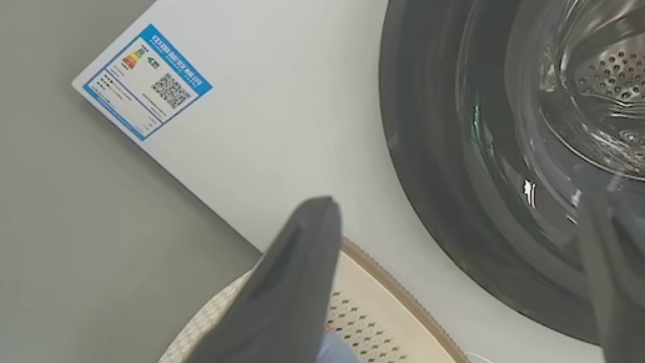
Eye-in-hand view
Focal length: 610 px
> Along the viewing direction, how far away is the surface at (442,275)? [centimeters] Number only.
59.1
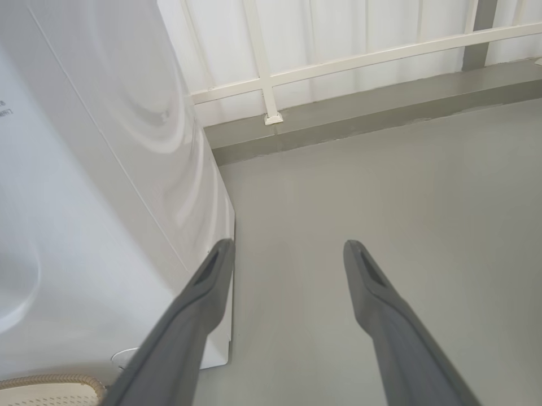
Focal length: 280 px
> Along the viewing direction, how far away is the surface at (15,302)? [centimeters] Number only.
33.2
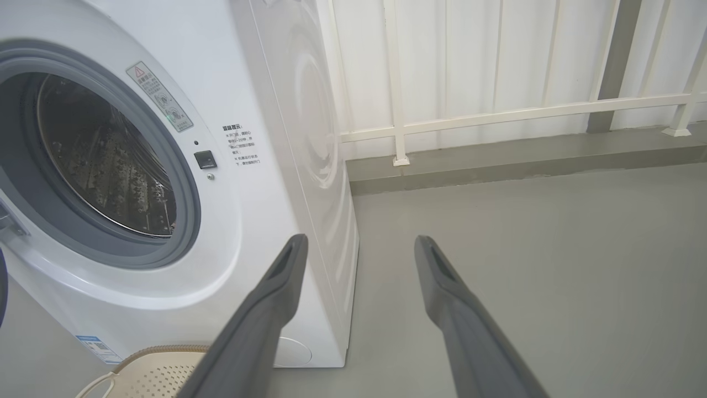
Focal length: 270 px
> Along the viewing direction, how far away is the surface at (441,115)? [centimeters] Number only.
117.3
